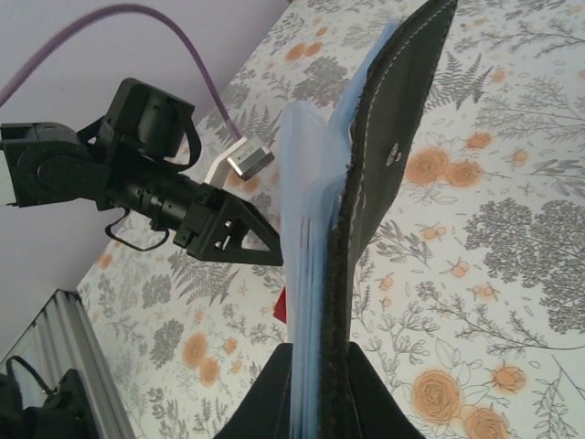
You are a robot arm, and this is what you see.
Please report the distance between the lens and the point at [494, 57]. Roughly 412 millimetres from the viewpoint.
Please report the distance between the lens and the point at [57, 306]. Roughly 724 millimetres from the viewpoint.
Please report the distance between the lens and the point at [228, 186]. Roughly 586 millimetres from the viewpoint.
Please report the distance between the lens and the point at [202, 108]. Roughly 773 millimetres from the viewpoint.
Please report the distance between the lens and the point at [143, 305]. Roughly 581 millimetres from the viewpoint.
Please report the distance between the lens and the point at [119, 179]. Roughly 375 millimetres from the viewpoint.
